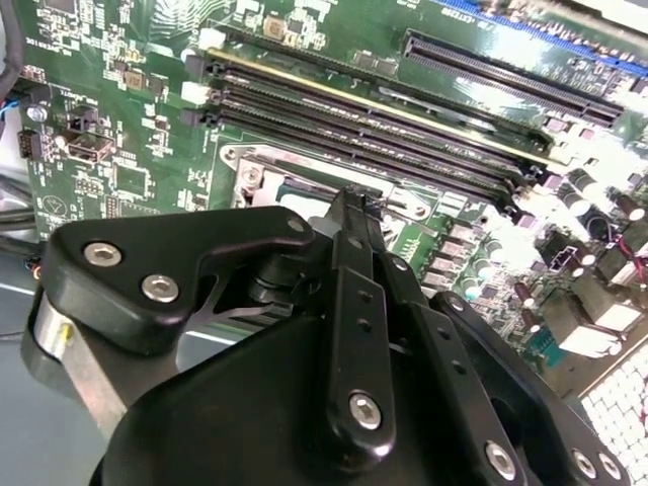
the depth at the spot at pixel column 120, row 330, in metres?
Its depth is about 0.07 m.
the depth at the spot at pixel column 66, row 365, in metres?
Its depth is about 0.07 m.
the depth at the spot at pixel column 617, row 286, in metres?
Its depth is about 0.20 m.
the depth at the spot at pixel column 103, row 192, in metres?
Its depth is about 0.20 m.
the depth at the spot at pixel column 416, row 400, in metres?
Its depth is about 0.08 m.
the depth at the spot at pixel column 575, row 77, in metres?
Its depth is about 0.16 m.
